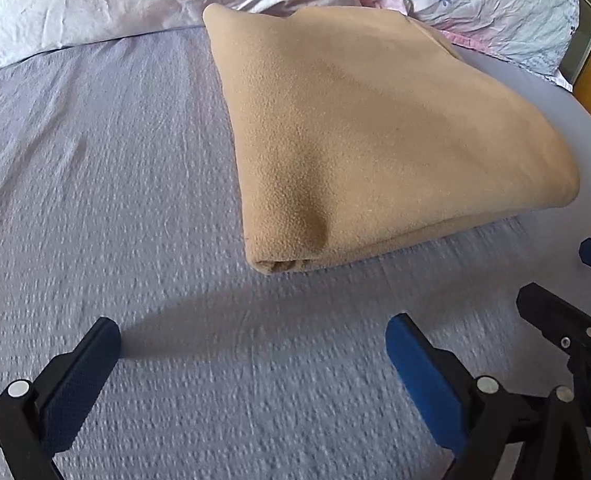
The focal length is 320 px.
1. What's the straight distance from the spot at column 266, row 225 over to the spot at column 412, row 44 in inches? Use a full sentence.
The Euclidean distance from the spot at column 266, row 225 to the spot at column 412, row 44 measures 7.7 in.
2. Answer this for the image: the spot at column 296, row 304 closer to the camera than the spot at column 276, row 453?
No.
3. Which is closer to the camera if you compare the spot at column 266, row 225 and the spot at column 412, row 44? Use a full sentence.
Between the spot at column 412, row 44 and the spot at column 266, row 225, the nearer to the camera turns out to be the spot at column 266, row 225.
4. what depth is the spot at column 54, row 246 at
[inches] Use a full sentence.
Along the camera's viewing axis, the spot at column 54, row 246 is 4.8 in out.
